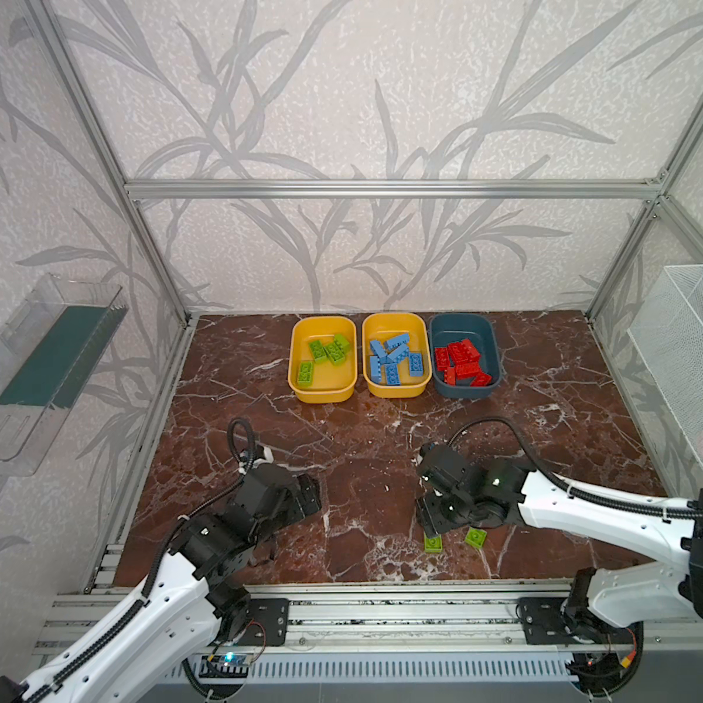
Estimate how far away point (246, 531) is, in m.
0.592
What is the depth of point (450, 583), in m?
0.818
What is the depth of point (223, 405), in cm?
104.2
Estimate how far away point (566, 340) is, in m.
1.174
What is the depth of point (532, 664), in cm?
71.6
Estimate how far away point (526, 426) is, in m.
1.005
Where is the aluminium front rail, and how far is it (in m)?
(456, 625), 0.761 m
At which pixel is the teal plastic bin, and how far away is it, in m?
(485, 340), 1.137 m
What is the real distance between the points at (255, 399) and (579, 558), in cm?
76.9
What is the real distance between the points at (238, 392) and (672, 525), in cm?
89.4
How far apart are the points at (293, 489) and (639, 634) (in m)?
0.646
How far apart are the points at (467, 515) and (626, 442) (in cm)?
54.7
